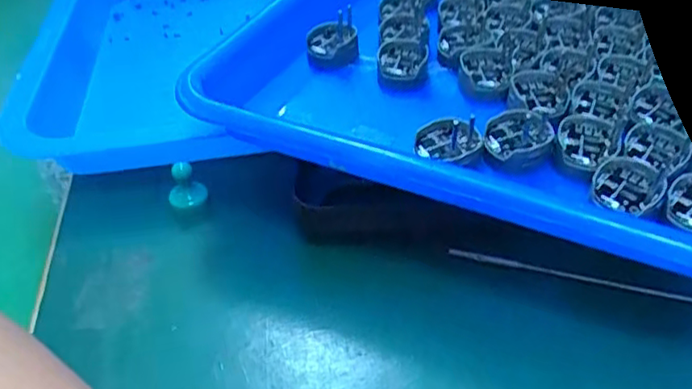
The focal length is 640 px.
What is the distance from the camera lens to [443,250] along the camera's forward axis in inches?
10.82

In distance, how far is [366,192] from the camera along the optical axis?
0.279 meters

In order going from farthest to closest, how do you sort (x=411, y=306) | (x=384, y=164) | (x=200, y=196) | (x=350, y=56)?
(x=350, y=56)
(x=200, y=196)
(x=411, y=306)
(x=384, y=164)

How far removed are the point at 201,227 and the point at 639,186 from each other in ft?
0.610

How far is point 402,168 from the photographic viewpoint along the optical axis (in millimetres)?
231

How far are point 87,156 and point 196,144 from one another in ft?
0.171

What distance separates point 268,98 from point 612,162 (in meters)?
0.162

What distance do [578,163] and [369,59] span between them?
0.422 feet

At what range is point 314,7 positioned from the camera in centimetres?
36.5

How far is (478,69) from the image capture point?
0.308 m

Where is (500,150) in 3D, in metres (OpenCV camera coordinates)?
(0.064, -0.018, 0.265)

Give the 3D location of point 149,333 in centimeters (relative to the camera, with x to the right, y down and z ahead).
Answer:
(-7.6, 5.4, 24.6)

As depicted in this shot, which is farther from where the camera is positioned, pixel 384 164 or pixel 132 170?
pixel 132 170

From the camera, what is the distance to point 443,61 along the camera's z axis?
324 millimetres

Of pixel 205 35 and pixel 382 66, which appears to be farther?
pixel 382 66

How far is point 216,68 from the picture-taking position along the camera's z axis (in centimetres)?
28.7

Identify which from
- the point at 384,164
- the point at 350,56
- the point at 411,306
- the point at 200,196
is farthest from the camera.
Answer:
the point at 350,56

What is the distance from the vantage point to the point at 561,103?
285mm

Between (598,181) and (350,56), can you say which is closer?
(598,181)

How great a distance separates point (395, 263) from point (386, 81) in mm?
92

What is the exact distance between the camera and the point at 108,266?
281 millimetres

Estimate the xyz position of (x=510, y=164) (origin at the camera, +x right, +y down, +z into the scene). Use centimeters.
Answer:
(6.7, -1.2, 25.9)

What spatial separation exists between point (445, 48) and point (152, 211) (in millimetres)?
166
